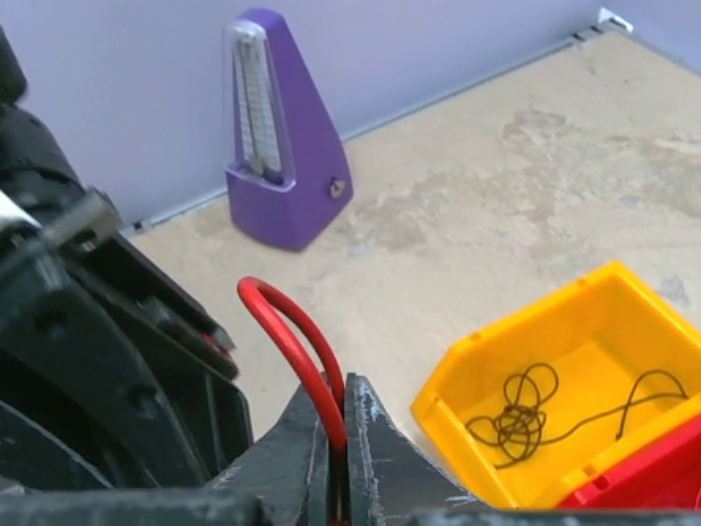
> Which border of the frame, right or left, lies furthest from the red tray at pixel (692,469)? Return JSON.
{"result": "left"}
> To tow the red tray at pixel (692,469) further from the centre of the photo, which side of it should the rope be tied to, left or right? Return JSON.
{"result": "right"}
